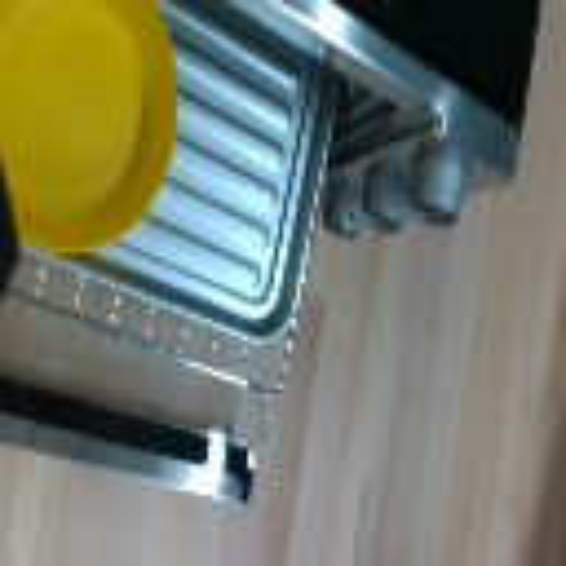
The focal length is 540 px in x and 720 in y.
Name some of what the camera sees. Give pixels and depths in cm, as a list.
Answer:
- dish (77, 117): 35.1 cm
- ribbed sheet (223, 165): 38.3 cm

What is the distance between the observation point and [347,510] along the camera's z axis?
51.4 cm

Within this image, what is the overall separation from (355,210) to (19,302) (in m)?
0.269

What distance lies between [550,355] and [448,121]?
1.169ft

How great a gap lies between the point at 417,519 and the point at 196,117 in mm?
361

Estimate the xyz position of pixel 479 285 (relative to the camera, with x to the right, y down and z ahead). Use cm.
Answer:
(20.3, 0.3, 57.0)

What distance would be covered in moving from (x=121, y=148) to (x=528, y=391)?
0.458 meters

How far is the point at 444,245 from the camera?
21.91 inches

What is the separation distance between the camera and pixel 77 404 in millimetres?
411

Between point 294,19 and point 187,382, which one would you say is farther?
point 187,382

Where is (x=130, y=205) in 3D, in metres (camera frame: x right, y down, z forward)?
(-0.096, -0.036, 0.342)

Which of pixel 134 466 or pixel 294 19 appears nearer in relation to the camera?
pixel 294 19

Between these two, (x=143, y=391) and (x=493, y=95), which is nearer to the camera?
(x=493, y=95)

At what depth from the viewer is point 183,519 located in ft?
1.513

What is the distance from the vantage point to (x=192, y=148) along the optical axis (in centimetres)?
37.6

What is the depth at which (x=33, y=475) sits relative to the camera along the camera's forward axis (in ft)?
1.381

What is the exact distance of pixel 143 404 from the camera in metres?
0.448

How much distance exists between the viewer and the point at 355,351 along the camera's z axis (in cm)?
52.1
